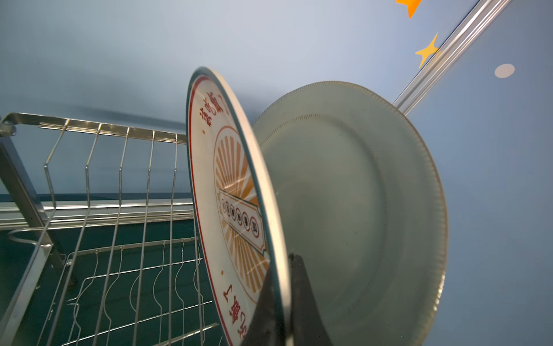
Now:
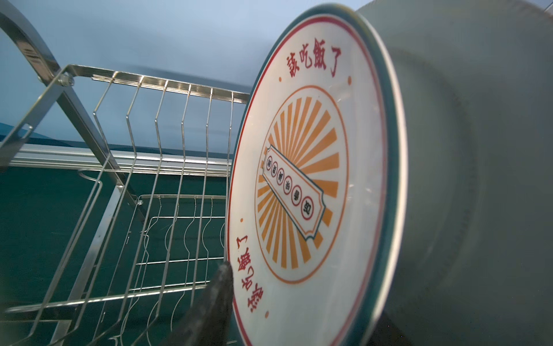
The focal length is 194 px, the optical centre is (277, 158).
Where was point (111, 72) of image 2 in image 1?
[62, 119]
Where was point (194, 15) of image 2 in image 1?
[155, 64]
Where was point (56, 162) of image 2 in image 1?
out of view
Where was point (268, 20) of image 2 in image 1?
[226, 72]
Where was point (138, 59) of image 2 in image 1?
[83, 99]
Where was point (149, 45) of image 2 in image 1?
[99, 87]
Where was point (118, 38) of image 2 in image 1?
[60, 78]
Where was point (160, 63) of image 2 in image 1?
[110, 104]
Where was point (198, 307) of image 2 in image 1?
on the gripper
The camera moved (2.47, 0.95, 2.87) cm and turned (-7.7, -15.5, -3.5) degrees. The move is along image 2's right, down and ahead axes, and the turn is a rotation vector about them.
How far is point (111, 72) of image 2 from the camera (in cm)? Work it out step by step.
In image 1: (62, 119)
Lens distortion: small
Without the rotation = (62, 119) rotated by (7.7, 15.5, 3.5) degrees = (152, 93)
Parallax in x = 152 − 111 = 41 px
Pixels from centre = 152 − 277 = -125 px
Depth = (focal length × move right − pixels from centre × move ahead) / parallax = (194 × 2.47 − (-125) × 2.87) / 41 = (479.18 − (-358.75)) / 41 = 837.93 / 41 = 20.4 cm
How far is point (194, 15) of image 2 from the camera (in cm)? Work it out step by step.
In image 1: (155, 64)
Lens distortion: small, but non-square pixels can throw off triangulation
Depth ≈ 26.1 cm
